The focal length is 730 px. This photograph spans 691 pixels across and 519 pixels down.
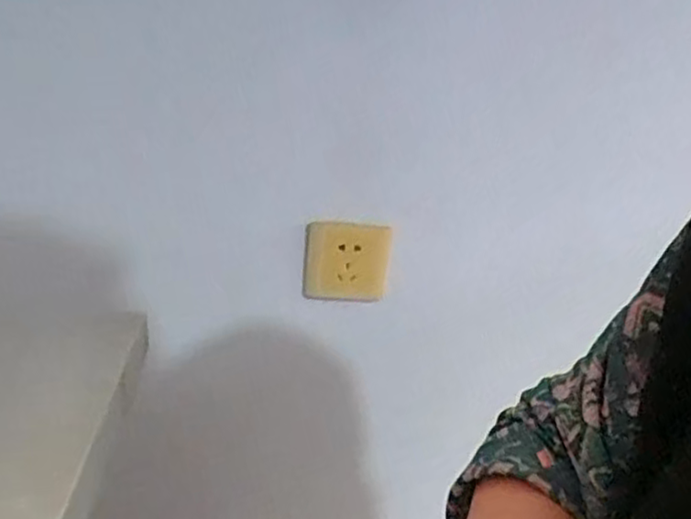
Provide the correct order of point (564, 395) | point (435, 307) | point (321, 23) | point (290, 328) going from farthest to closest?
point (435, 307) > point (290, 328) > point (321, 23) > point (564, 395)

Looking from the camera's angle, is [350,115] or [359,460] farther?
[359,460]

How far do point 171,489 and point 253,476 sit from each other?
0.316 feet

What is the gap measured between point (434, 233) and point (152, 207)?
330mm

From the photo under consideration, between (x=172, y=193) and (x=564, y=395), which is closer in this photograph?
(x=564, y=395)

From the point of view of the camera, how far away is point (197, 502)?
855 mm

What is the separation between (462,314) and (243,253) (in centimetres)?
29.8

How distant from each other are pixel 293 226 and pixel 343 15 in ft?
0.944

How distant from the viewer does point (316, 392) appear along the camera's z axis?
2.767ft

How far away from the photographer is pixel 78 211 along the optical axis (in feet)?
1.986

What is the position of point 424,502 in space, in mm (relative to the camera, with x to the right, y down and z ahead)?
(107, 328, 977)

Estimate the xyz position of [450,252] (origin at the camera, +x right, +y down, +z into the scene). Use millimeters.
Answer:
(121, -8, 839)

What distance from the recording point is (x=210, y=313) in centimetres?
83.3

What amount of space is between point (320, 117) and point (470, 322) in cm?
40.6

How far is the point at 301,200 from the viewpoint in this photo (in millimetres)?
703

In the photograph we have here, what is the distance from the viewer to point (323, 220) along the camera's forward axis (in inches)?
29.43

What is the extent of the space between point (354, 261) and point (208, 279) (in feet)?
0.512

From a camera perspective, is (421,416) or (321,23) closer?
(321,23)

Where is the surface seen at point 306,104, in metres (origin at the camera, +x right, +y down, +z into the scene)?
(-0.030, -0.120, 0.562)

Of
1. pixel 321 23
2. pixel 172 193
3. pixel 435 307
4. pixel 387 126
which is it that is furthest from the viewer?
pixel 435 307

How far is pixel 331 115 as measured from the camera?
61.2 centimetres

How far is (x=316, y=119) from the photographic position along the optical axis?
0.597m

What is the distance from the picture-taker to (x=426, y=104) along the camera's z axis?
69.3cm
